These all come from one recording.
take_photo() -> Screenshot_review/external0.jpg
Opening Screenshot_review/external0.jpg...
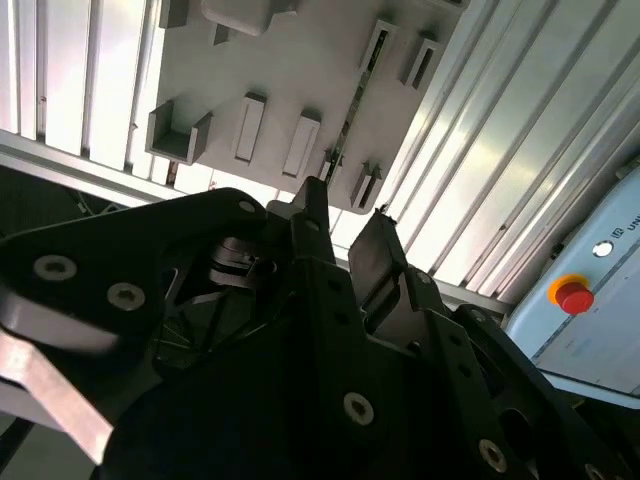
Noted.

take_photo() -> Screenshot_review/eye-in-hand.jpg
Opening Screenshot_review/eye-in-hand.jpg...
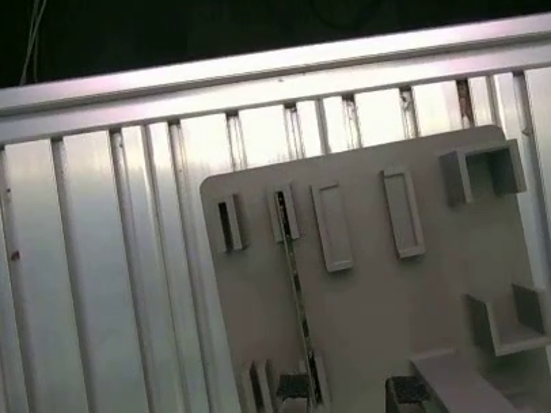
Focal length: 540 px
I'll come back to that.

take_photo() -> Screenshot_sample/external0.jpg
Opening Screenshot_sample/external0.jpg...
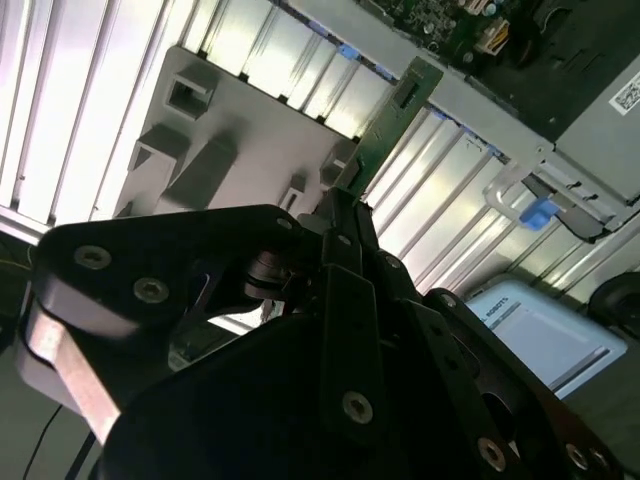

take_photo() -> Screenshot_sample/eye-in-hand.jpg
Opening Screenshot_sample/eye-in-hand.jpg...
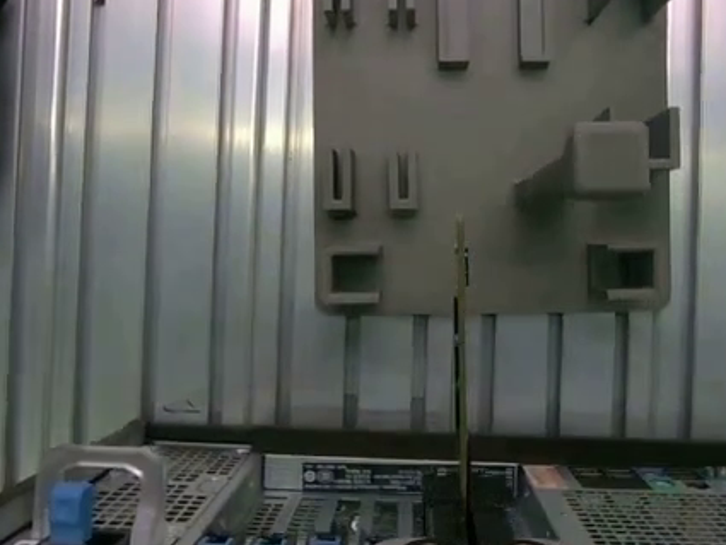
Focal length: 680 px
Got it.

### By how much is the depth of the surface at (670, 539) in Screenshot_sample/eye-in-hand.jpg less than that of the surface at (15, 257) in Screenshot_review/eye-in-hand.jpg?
0.104m

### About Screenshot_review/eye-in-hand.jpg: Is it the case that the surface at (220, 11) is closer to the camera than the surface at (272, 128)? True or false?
false

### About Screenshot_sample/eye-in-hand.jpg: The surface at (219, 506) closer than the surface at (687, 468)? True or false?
true

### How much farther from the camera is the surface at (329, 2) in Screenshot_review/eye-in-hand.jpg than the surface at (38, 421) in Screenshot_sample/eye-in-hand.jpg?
0.748m

